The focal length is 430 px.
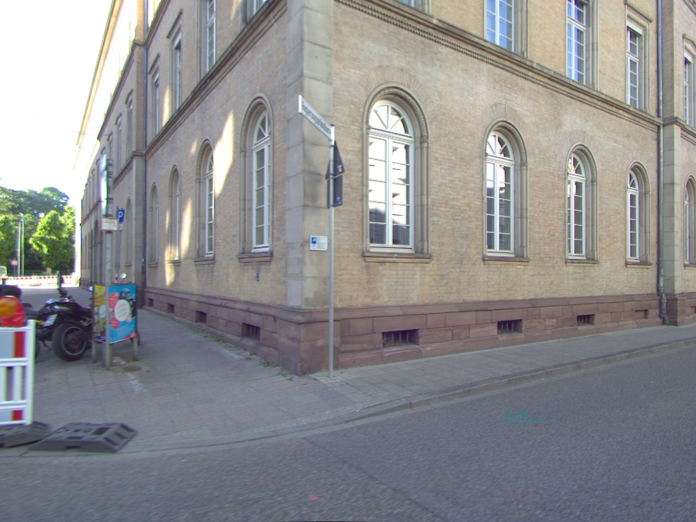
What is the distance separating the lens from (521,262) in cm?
970

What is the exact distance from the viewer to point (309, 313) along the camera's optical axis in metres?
6.29

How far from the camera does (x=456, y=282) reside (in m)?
8.42

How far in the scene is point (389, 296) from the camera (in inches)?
294

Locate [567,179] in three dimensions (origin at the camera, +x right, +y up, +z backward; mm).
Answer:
(5576, 1993, -11265)

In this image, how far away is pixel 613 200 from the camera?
477 inches

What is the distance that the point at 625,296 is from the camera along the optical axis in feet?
40.7

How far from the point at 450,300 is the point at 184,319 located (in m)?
6.72

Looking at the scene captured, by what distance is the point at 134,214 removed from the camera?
16.2 m

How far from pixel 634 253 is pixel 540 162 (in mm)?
5604

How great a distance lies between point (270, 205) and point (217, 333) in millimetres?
3254

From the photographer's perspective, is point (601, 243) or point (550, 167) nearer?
point (550, 167)

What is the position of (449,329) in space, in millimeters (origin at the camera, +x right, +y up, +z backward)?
(1899, -1244, -8187)

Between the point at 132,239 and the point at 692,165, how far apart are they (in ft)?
66.0

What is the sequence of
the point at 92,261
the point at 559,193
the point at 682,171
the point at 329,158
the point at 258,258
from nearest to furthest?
the point at 329,158, the point at 258,258, the point at 559,193, the point at 682,171, the point at 92,261

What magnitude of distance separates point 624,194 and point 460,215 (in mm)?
7558

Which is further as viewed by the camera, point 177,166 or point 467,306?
point 177,166

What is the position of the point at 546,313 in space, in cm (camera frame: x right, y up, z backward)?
(454, -118, -1011)

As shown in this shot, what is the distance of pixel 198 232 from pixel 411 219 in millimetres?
5804

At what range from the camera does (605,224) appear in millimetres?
11891

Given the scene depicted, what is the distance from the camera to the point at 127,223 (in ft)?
60.7

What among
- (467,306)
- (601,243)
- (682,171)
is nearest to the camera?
(467,306)
